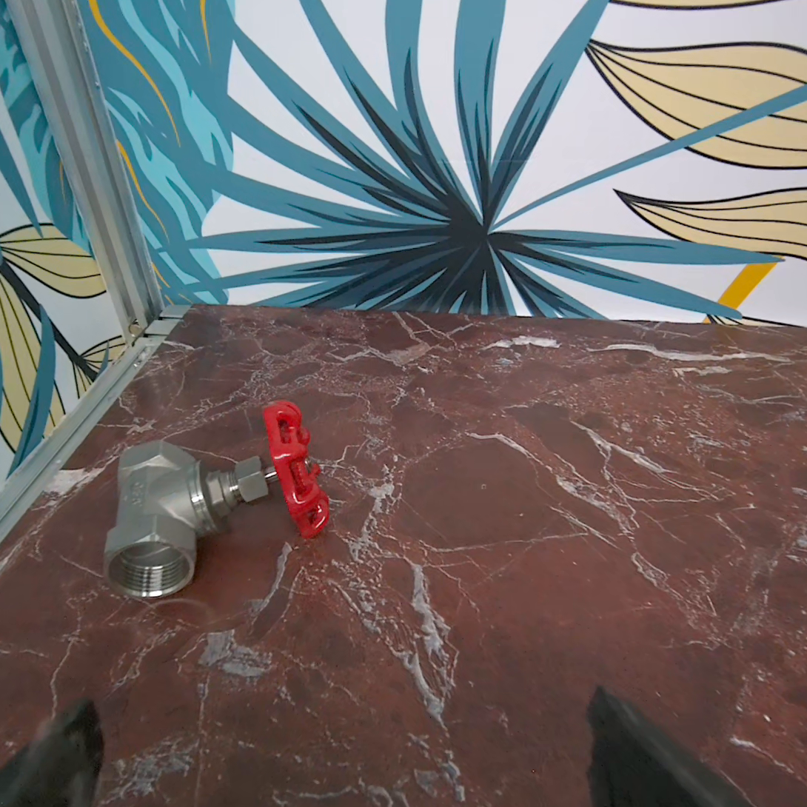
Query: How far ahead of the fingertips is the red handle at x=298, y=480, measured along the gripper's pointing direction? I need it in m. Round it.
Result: I'd say 0.13m.
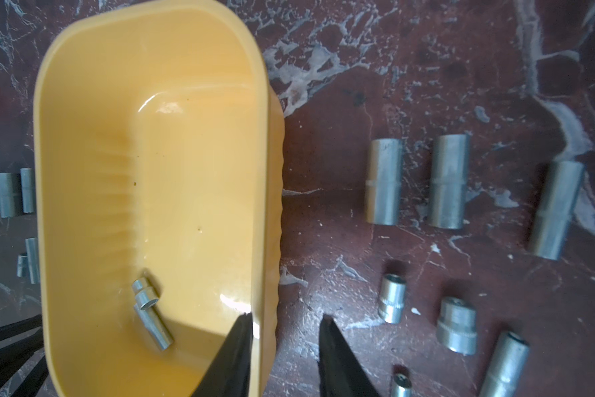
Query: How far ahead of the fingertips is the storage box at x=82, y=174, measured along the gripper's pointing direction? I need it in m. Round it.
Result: I'd say 0.10m.
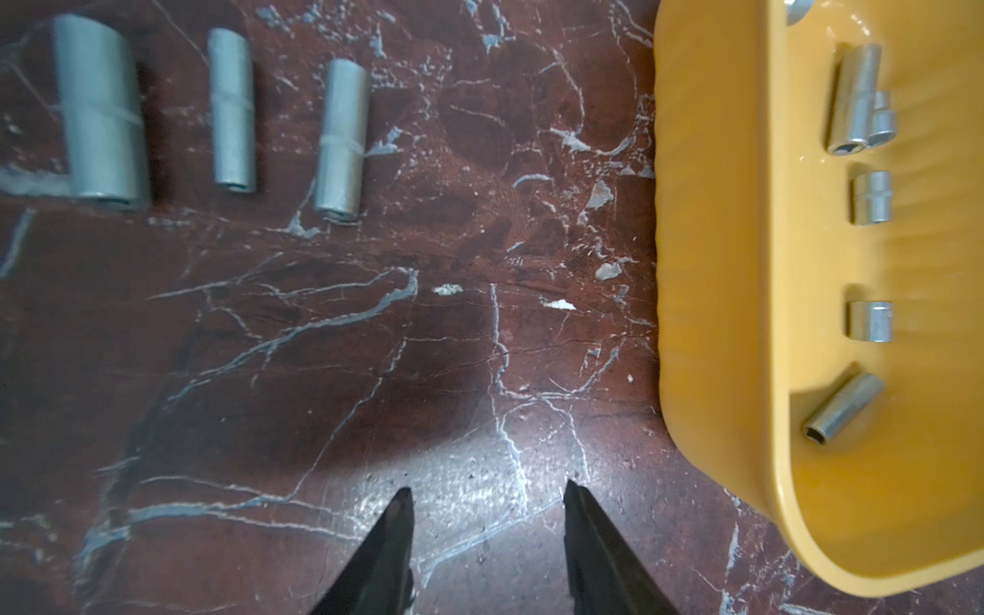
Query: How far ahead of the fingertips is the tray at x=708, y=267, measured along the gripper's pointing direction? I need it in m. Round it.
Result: I'd say 0.05m.
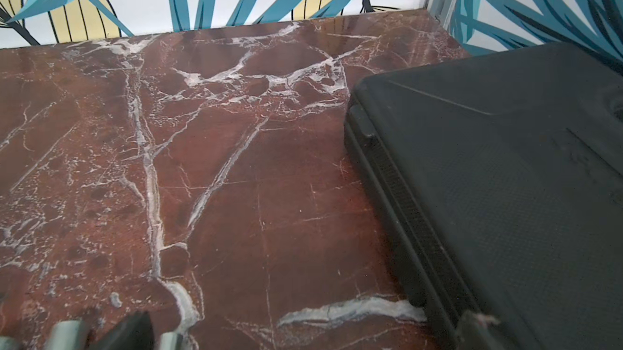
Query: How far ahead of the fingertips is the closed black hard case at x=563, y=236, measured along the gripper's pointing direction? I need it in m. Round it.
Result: I'd say 0.05m.
